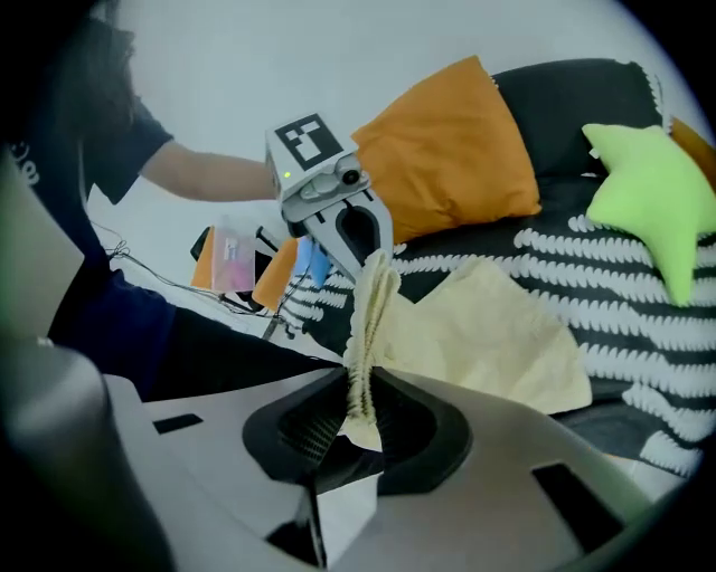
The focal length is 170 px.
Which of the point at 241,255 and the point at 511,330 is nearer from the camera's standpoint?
the point at 511,330

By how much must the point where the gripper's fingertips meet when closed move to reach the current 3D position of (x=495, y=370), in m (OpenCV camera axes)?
(0.193, 0.066, 0.074)

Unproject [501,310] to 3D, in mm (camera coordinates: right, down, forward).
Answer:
(222, 41, 216)

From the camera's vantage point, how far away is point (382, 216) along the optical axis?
18.1 cm

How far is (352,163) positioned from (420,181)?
0.274 meters

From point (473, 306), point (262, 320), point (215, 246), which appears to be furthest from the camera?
point (262, 320)

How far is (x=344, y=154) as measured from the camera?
14.0 cm

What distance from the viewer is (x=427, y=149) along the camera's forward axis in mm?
295

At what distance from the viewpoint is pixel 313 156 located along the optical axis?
0.428ft

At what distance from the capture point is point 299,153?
12.4 centimetres

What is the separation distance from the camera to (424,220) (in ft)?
1.309

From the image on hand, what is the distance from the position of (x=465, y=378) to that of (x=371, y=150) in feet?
1.707

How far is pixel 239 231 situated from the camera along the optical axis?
3.537 ft

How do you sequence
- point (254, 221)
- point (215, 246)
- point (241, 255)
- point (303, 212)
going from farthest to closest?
point (254, 221) → point (241, 255) → point (215, 246) → point (303, 212)

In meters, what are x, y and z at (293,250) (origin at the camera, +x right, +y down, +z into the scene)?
(-0.381, -0.193, 0.936)

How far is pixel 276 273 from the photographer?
89.5 cm

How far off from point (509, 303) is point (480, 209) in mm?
215

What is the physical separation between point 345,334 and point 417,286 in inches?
9.04

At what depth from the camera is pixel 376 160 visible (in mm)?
380

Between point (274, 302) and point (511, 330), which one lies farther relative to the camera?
point (274, 302)

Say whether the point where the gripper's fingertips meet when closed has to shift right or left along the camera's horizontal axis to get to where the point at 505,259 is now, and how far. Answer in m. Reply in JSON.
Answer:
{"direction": "right", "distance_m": 0.280}

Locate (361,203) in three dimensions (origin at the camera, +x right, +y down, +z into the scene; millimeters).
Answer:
(3, -89, 178)

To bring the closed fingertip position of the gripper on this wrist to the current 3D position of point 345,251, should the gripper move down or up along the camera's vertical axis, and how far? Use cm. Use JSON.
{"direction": "up", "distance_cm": 8.6}

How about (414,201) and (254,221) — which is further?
(254,221)

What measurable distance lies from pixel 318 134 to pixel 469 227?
382 mm

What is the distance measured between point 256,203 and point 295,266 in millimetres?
970

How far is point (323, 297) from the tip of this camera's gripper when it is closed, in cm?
50.2
